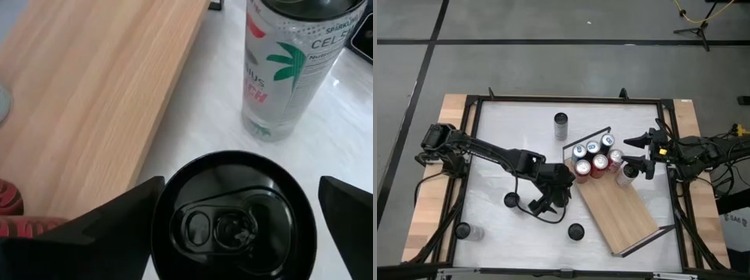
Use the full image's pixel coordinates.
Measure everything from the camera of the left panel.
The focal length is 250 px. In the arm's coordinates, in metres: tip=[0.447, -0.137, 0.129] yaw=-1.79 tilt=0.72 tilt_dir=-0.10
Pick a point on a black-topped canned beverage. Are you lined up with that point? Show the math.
Black-topped canned beverage: at (230, 222)
Spot straight below the gripper: (240, 186)
Gap right in the picture ≈ -0.004 m
Gap up in the picture ≈ -0.016 m
Picture right, in the arm's axes = (cos(yaw), sin(yaw)) = (cos(-1.79), sin(-1.79)) = (-0.217, -0.976)
Picture up, in the arm's axes = (-sin(yaw), cos(yaw)) = (0.976, -0.217)
Move = gap right × picture right + gap up × picture up = -0.004 × (-0.217, -0.976) + (-0.016) × (0.976, -0.217) = (-0.015, 0.007) m
Goal = tip + move = (0.447, -0.137) + (-0.015, 0.007) = (0.432, -0.130) m
Length of the move = √((-0.015)² + 0.007²) = 0.017 m
Lined up (within 0.02 m)? 0.017 < 0.02, so yes
